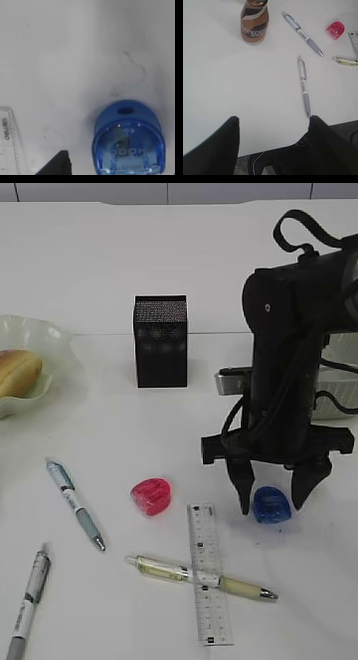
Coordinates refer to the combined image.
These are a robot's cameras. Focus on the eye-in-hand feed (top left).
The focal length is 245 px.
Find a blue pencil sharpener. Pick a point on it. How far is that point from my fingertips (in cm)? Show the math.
Where the fingertips would meet: at (122, 156), depth ≈ 12.1 cm
Blue pencil sharpener: at (129, 140), depth ≈ 11.3 cm
Forward = object depth - fingertip depth = 11.3 - 12.1 = -0.8 cm
Right of the fingertips ≈ 0.3 cm
Down from the fingertips ≈ -0.9 cm
Total distance = √(forward² + right² + down²) = √((-0.8)² + 0.3² + (-0.9)²) = 1.2 cm
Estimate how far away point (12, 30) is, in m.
0.108
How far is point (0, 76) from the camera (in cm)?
11.8
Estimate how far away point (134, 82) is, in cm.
12.1
